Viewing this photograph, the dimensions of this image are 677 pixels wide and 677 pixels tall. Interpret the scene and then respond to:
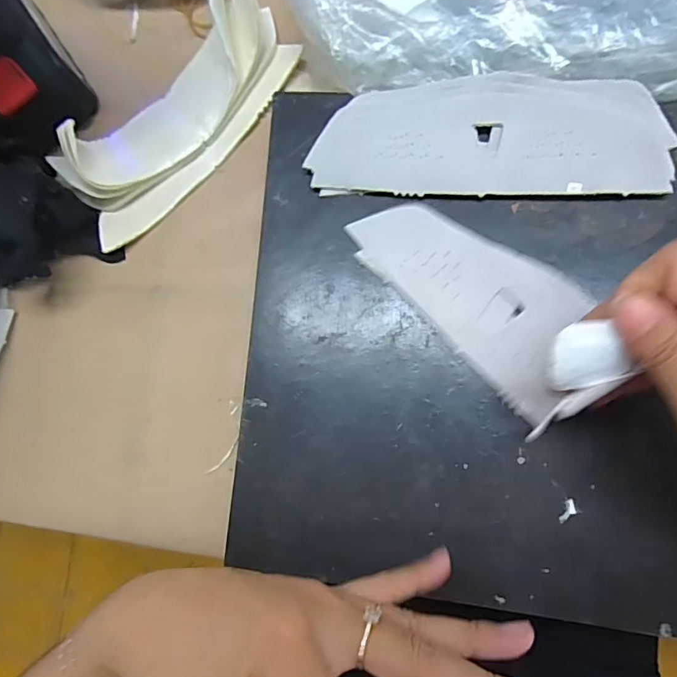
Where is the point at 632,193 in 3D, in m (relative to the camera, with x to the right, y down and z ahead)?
(0.169, -0.080, 0.279)

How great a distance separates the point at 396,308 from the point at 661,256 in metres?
0.141

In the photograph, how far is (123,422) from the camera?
340mm

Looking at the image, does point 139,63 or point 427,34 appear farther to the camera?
point 139,63

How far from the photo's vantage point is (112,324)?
1.159 ft

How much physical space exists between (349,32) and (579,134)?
14.9 centimetres

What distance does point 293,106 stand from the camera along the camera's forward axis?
0.330 meters

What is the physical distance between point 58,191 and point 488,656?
369 millimetres

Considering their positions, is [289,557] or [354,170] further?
[354,170]

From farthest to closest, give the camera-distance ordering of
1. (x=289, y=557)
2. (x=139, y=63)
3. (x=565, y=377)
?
(x=139, y=63) > (x=289, y=557) > (x=565, y=377)

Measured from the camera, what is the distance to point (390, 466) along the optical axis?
0.278m

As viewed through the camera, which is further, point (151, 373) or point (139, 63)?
point (139, 63)

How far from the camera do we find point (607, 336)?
0.201 meters

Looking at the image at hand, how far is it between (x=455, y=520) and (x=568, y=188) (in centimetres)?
20.3

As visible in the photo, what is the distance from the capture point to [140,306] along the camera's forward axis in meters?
0.347

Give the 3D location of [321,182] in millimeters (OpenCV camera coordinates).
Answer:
(-9, -94, 313)

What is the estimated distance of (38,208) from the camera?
1.075ft

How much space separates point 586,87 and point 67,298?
36.6 cm

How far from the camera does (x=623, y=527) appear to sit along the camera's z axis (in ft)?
0.824

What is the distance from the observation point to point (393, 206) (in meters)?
0.307

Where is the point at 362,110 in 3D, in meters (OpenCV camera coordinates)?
(0.016, -0.136, 0.313)

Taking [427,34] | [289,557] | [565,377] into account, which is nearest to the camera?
[565,377]

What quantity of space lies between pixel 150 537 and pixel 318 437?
142 mm
